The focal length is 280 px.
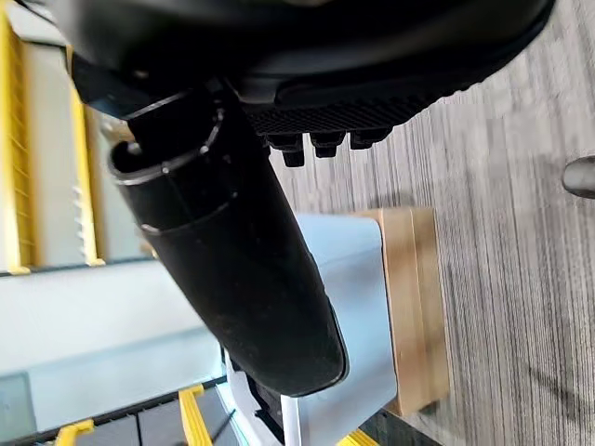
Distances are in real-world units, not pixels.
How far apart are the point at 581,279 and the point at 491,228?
0.188m

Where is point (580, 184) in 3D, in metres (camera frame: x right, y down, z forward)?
(0.536, -0.088, 0.528)

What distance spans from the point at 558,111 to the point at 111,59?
0.778 meters

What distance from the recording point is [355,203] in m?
1.052

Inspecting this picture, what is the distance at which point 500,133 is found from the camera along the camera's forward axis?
0.644m

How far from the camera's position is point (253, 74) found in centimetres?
6.2

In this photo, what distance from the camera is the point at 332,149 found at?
0.141 m

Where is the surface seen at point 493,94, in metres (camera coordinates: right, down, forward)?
(0.454, -0.318, 0.653)

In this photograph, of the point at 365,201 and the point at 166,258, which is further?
the point at 365,201

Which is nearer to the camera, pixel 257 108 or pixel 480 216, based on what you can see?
pixel 257 108

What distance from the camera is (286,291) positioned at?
0.075 metres

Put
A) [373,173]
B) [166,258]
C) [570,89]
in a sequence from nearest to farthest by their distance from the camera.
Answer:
[166,258] → [570,89] → [373,173]

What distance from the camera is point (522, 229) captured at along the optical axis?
2.024 ft

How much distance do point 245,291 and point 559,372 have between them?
0.795 m

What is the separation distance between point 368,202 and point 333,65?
38.24 inches

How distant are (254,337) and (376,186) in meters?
0.953

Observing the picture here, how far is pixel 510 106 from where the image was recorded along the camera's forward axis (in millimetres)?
625

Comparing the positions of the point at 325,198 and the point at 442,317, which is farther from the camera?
the point at 325,198

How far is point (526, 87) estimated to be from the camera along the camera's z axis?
597 mm

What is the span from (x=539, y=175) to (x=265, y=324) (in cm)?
74.0

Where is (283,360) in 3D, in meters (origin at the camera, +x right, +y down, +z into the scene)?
(-0.004, 0.040, 0.085)

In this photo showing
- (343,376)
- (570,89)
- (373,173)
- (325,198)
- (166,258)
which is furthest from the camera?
(325,198)

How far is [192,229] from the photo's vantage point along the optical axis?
6.1 cm
